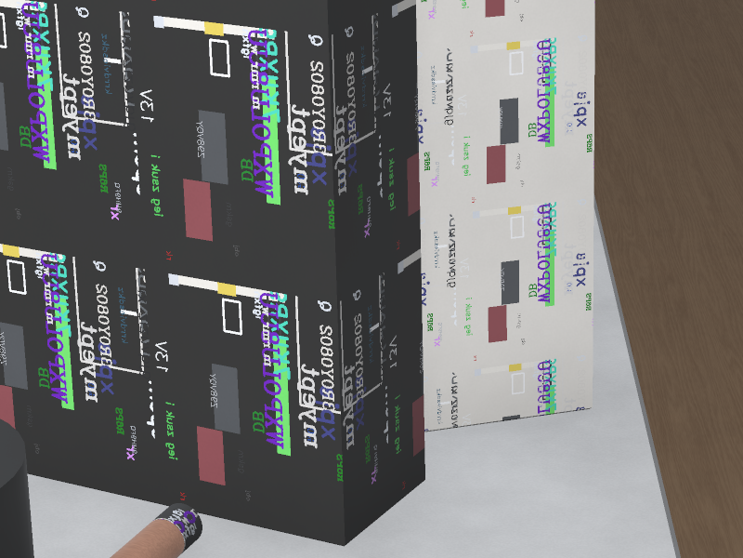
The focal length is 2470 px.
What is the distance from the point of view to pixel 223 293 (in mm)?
799

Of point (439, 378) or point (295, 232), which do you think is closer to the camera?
point (295, 232)

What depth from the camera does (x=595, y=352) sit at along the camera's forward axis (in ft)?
3.148

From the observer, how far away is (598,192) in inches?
157.69

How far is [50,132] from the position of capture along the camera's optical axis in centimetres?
81.3

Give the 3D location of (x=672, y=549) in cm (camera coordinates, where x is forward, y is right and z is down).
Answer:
(80.1, 9.8, 8.8)

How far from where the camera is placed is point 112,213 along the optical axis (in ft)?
2.660

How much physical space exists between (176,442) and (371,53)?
152 mm

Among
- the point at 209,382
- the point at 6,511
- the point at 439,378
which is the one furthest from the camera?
the point at 439,378

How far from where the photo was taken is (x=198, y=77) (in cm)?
77.6

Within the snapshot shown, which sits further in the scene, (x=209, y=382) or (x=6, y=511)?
(x=209, y=382)

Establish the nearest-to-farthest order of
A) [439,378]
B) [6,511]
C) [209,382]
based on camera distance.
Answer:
[6,511]
[209,382]
[439,378]

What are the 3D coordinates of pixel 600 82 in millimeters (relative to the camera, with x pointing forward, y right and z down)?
(4611, 428, -367)

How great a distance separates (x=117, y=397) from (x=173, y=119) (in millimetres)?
106

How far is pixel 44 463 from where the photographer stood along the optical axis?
86.2 centimetres

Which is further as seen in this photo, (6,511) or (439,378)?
(439,378)

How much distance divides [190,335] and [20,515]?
0.089m

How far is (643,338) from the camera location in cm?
341.2

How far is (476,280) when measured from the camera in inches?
34.55

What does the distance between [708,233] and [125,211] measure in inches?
120.42

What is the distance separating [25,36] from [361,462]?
177 millimetres

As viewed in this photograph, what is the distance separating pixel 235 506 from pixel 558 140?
172 mm

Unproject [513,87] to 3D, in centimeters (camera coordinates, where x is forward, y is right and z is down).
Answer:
(85.7, 4.9, -6.6)
